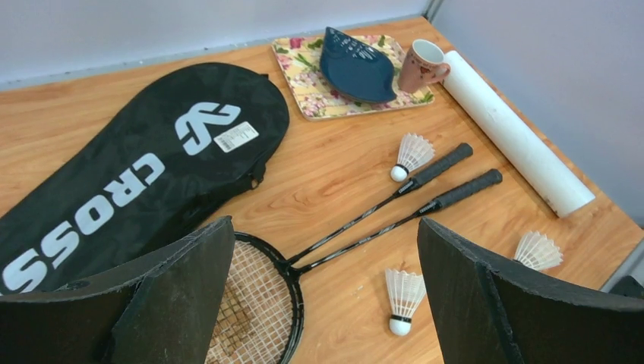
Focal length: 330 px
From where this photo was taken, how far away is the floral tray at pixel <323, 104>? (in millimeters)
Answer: 600 mm
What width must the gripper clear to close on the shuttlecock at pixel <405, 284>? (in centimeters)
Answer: 3.9 cm
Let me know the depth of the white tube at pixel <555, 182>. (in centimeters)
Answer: 57.9 cm
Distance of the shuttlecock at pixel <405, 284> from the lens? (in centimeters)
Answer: 41.0 cm
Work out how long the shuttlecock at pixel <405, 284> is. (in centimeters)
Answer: 7.4 cm
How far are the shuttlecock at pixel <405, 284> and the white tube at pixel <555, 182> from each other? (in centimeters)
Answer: 37.4 cm
